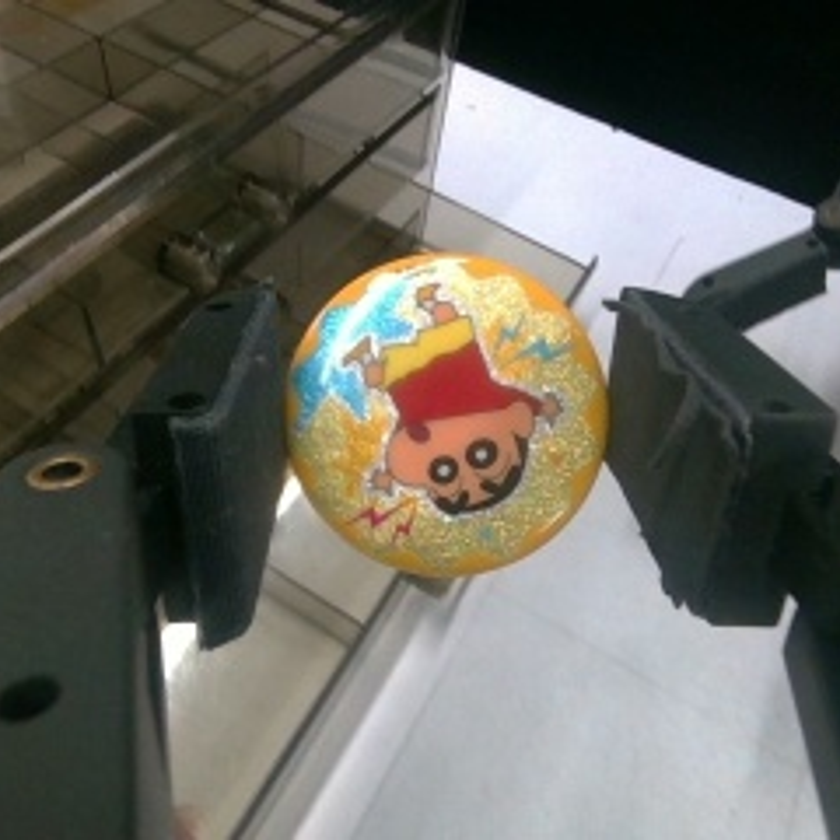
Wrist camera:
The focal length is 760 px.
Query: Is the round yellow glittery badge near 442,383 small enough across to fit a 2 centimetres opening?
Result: no
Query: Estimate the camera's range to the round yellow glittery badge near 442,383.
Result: 93 millimetres
